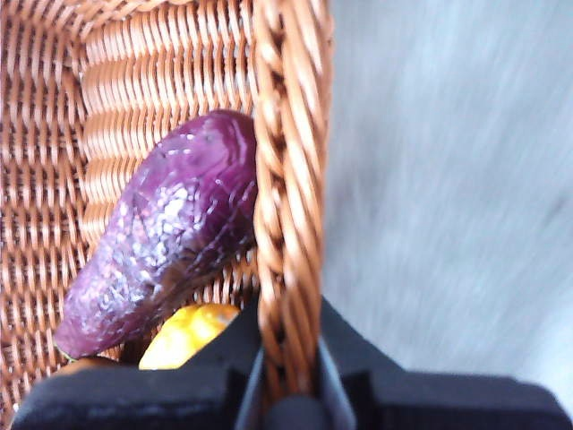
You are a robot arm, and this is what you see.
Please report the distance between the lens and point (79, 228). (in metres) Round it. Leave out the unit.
0.22
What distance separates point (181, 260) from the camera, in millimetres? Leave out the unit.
137
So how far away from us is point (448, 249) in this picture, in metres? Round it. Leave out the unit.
0.20
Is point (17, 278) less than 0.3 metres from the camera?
Yes
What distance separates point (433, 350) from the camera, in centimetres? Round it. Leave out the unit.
20
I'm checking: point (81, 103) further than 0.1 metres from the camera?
Yes
